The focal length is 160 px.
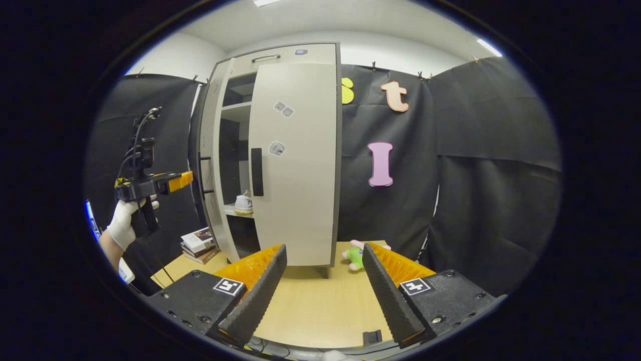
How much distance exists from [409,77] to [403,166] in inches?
31.76

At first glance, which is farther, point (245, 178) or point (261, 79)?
point (245, 178)

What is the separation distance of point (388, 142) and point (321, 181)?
71.8 cm

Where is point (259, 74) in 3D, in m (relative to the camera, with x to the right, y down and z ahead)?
(-0.203, -0.404, 0.374)

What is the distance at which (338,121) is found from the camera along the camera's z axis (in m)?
0.437

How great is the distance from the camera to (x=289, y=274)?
597mm

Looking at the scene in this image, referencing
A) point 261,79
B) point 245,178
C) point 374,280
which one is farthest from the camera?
point 245,178

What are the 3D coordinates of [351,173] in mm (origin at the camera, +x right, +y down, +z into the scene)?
(192, -81, 1028)

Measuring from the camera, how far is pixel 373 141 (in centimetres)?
97.1

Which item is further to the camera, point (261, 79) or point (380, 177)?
point (380, 177)

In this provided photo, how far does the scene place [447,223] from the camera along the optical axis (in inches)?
33.23

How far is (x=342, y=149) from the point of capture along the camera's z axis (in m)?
1.007

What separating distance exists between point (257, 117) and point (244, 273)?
0.457m

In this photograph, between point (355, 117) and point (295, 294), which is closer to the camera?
point (295, 294)

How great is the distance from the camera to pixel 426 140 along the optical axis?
0.907 metres

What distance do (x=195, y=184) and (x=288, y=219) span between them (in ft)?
3.457

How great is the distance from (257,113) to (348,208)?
2.878 feet

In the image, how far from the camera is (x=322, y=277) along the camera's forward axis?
584mm

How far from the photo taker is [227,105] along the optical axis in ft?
1.853

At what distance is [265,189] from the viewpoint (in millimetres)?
461

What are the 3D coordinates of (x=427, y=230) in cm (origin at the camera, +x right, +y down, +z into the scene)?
(86.7, 42.7, 105.4)

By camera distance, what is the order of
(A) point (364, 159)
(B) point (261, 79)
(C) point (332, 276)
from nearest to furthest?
(B) point (261, 79) < (C) point (332, 276) < (A) point (364, 159)

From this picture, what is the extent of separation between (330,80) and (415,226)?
1217mm
